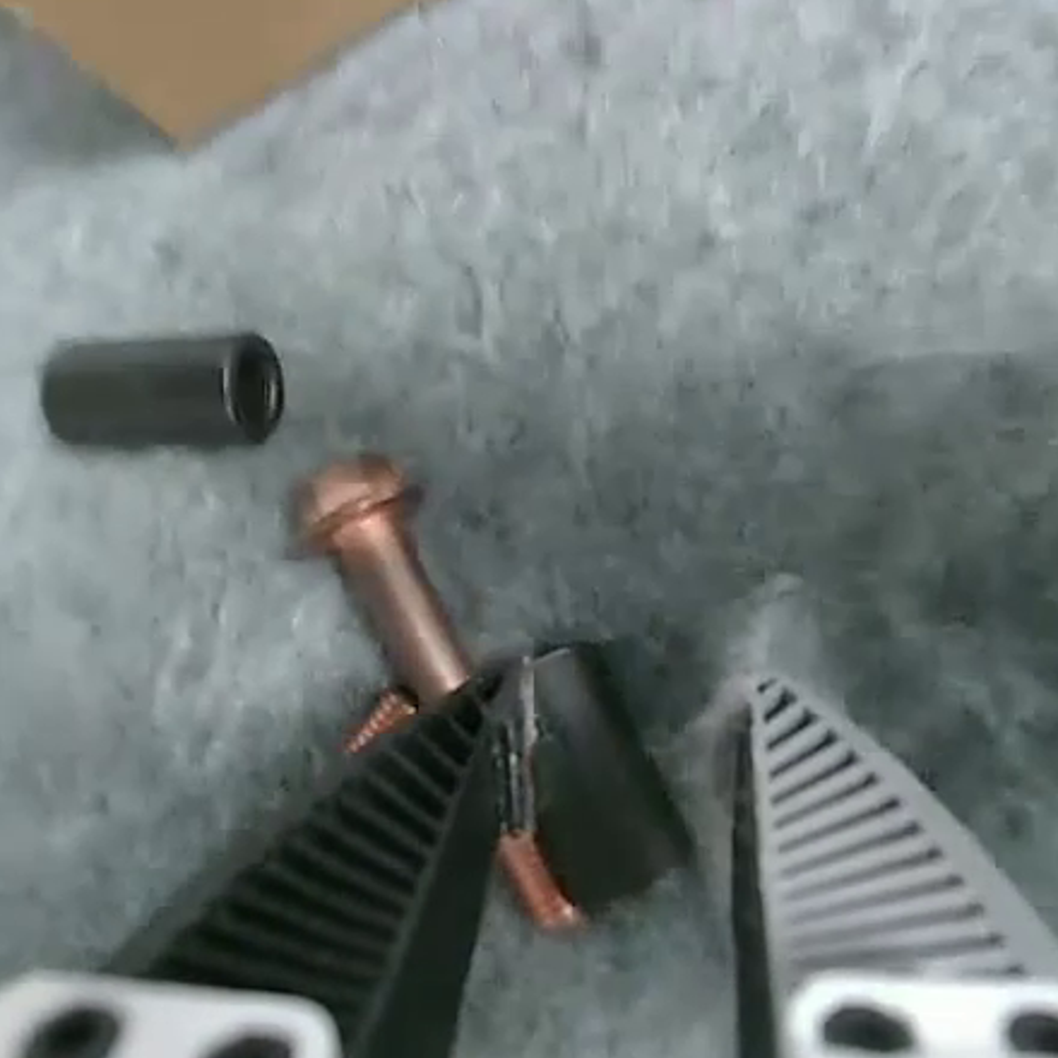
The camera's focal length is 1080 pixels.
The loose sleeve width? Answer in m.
0.017 m
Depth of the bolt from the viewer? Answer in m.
0.161 m
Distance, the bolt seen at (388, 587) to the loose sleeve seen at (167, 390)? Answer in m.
0.046 m
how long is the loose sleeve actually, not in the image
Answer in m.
0.037 m
